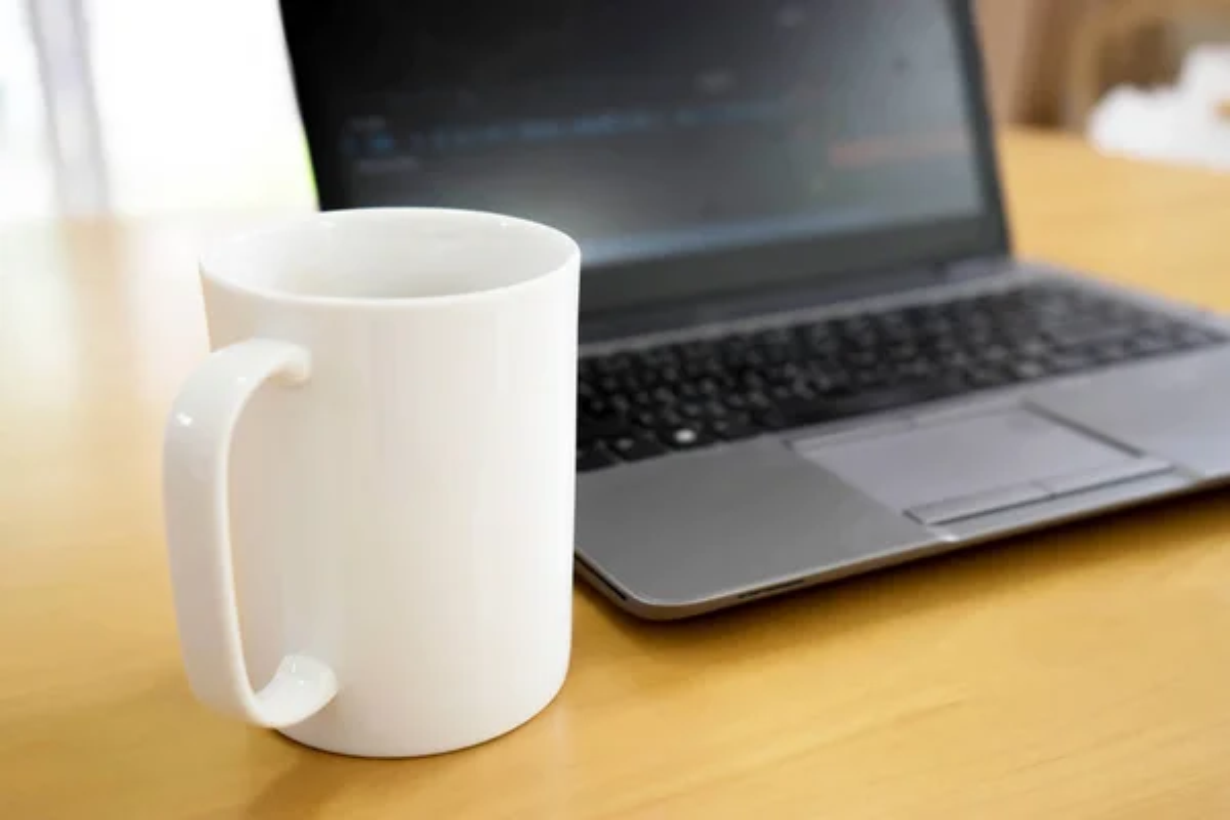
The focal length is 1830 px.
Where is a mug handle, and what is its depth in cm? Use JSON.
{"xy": [212, 536], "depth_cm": 37.3}
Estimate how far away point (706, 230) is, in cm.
68.2
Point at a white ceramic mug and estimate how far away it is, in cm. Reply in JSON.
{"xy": [378, 480], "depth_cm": 39.4}
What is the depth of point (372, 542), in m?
0.398
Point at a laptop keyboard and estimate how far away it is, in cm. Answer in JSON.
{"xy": [853, 370], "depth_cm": 61.7}
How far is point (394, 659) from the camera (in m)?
0.407
